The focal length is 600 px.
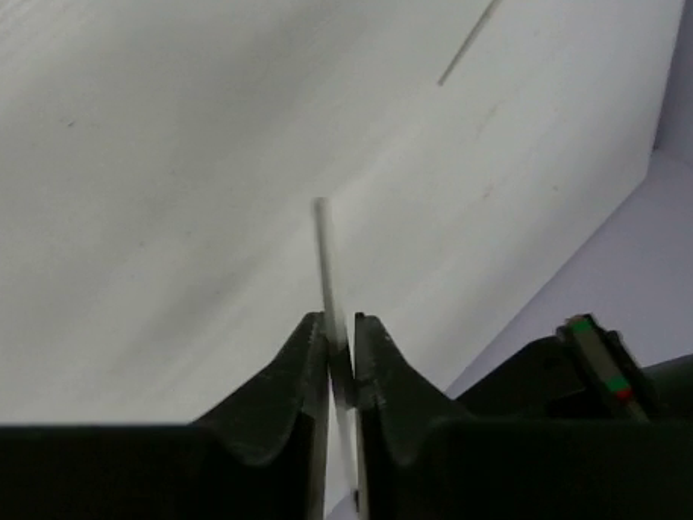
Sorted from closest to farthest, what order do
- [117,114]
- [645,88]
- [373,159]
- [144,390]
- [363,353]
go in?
[363,353], [117,114], [144,390], [373,159], [645,88]

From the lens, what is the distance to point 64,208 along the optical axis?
24.7 cm

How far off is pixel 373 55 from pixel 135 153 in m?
0.140

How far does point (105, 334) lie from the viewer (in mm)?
302

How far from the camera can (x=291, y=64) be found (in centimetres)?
28.7

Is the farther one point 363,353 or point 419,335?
point 419,335

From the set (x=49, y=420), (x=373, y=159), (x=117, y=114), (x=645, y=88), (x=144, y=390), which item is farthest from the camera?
(x=645, y=88)

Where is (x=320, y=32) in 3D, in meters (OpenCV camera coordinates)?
(-0.013, -0.111, 0.287)

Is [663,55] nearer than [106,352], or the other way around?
[106,352]

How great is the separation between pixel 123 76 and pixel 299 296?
7.99 inches

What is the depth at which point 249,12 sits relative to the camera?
255mm

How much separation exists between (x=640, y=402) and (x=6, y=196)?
0.235 meters

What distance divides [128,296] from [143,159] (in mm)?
76

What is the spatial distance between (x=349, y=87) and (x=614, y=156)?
1.519ft

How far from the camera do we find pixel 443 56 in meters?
0.363

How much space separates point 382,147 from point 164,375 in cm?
19.0

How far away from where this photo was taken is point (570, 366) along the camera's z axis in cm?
19.0

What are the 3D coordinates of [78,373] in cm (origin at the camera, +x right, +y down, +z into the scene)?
(-13.7, 5.8, 30.4)

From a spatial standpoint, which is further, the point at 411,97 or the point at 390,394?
the point at 411,97

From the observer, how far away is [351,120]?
33.7 centimetres

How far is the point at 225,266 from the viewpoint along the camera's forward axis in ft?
1.095

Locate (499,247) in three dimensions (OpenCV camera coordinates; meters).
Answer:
(0.150, -0.012, 0.588)

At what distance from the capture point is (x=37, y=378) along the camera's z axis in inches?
11.31
